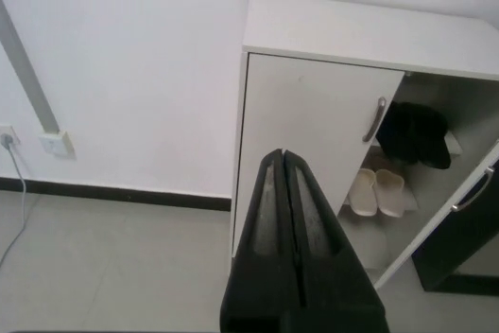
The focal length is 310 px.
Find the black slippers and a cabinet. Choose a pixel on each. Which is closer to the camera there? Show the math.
Black slippers: at (414, 132), depth ≈ 55.0 cm
Cabinet: at (372, 38), depth ≈ 41.5 cm
Comparison: 41.5 < 55.0
Closer to the camera: cabinet
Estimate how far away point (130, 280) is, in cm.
79.0
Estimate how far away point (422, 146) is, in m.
0.53
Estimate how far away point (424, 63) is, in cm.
38.2
